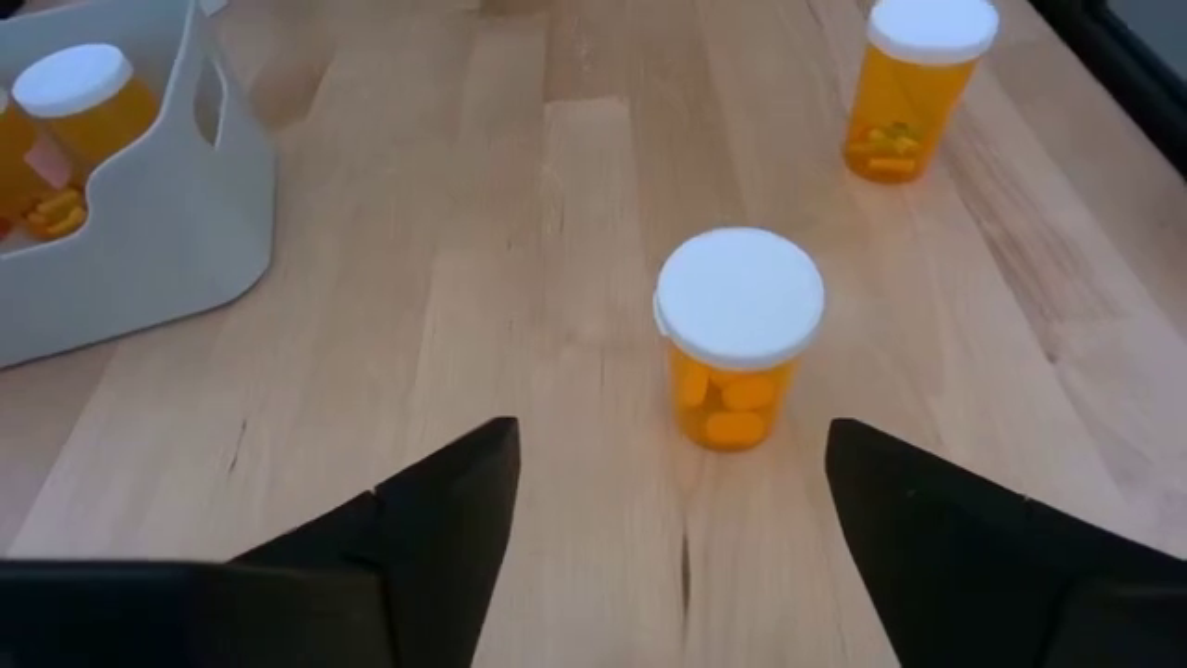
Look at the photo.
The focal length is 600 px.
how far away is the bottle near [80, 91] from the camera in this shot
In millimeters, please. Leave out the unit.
252
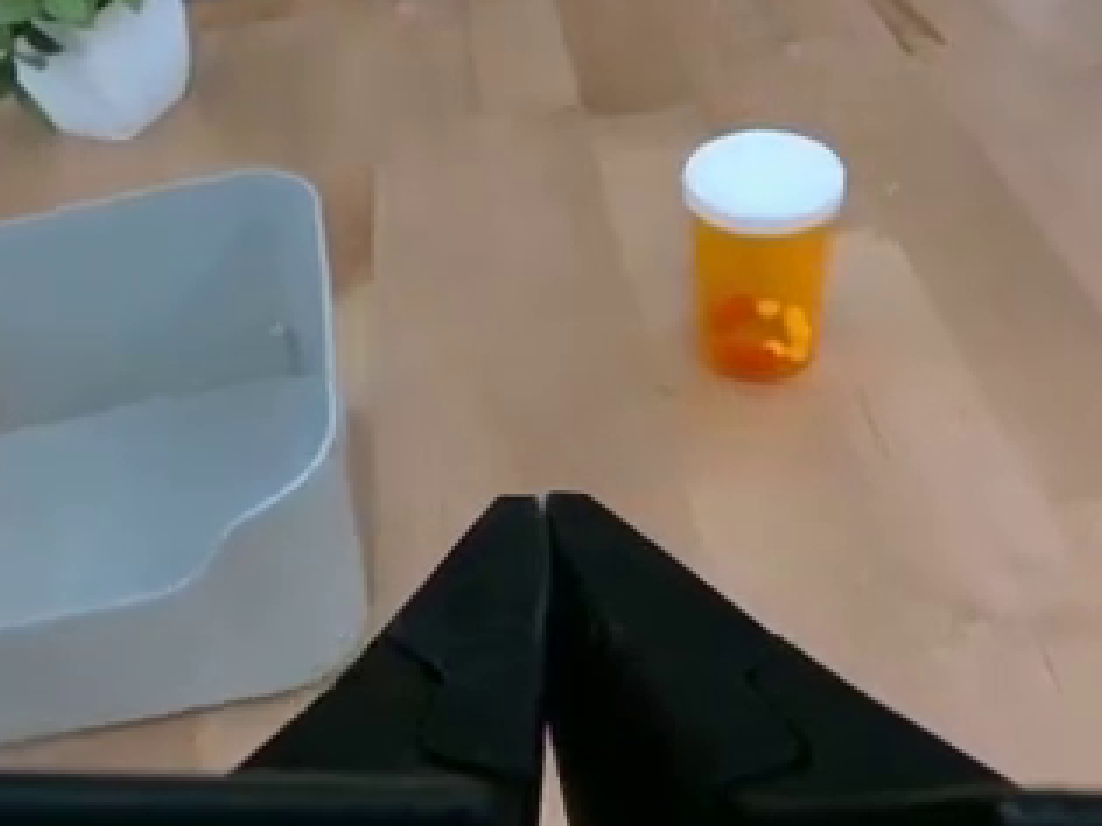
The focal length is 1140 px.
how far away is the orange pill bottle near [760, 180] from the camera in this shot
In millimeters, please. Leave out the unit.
330
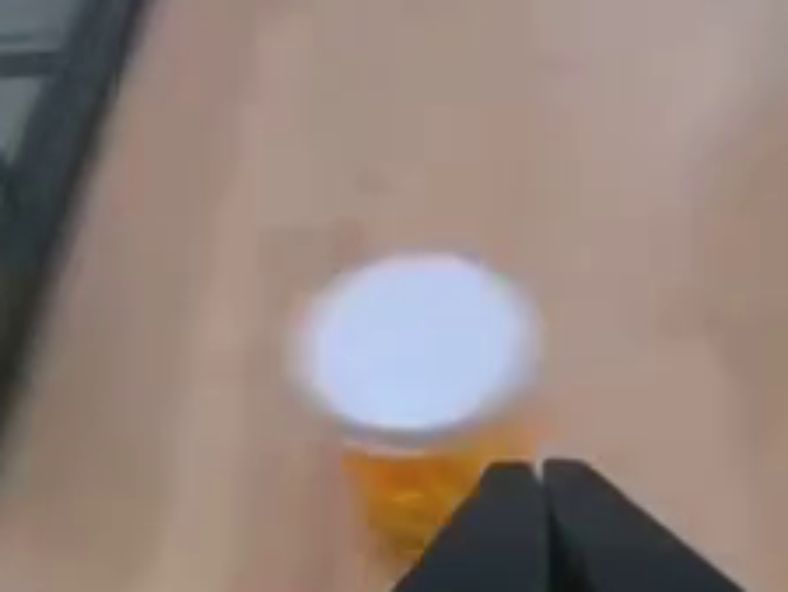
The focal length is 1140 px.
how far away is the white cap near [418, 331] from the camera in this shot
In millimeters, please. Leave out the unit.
222
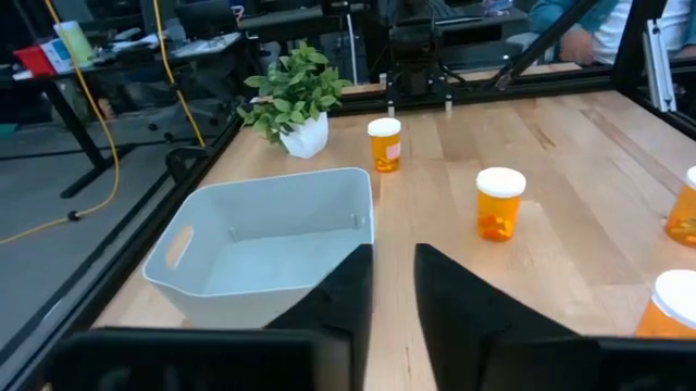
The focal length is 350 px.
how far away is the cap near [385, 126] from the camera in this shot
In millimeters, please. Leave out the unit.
479
